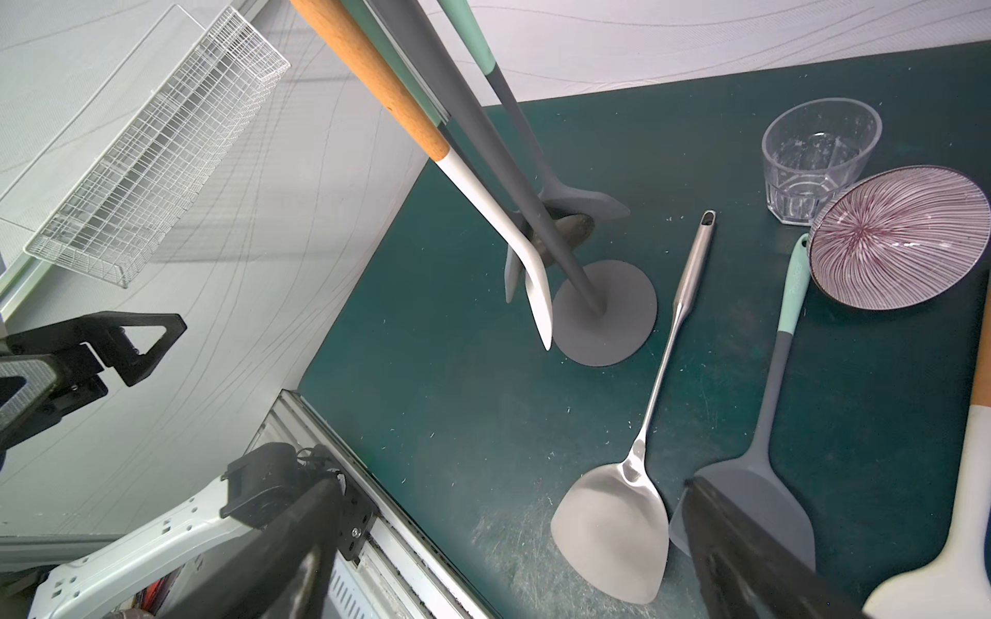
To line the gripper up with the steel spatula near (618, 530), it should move ten centimetres to the right and twenty-five centimetres down.
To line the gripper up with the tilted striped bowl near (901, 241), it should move thirty-three centimetres to the right and zero centimetres up.
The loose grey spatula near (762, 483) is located thirty-two centimetres from the end effector's fingertips.
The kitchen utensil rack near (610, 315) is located thirty-seven centimetres from the end effector's fingertips.
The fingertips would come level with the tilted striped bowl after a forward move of twenty-two centimetres.
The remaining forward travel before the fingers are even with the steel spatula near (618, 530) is fifteen centimetres.
